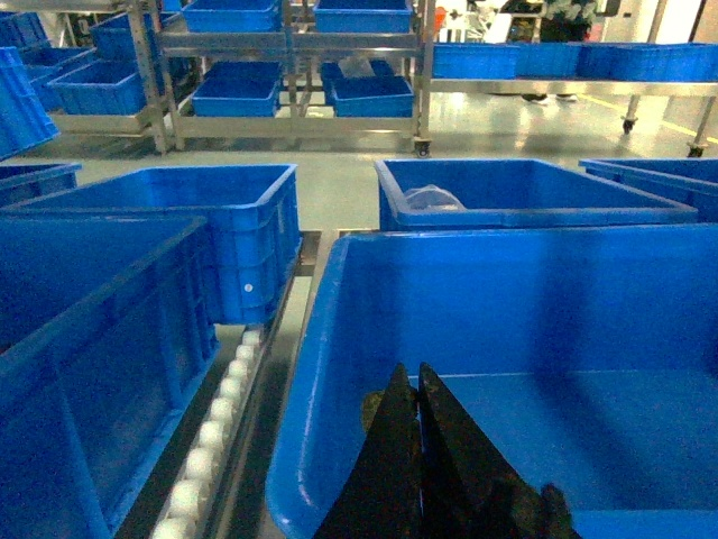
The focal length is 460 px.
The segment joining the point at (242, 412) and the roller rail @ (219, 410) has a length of 0.03 m.
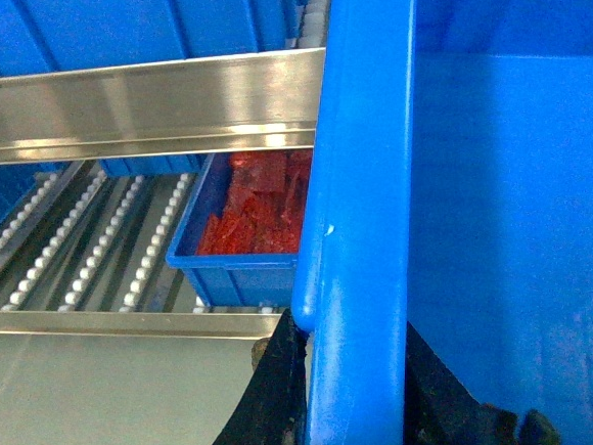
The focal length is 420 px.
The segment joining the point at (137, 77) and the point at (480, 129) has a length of 0.31 m.
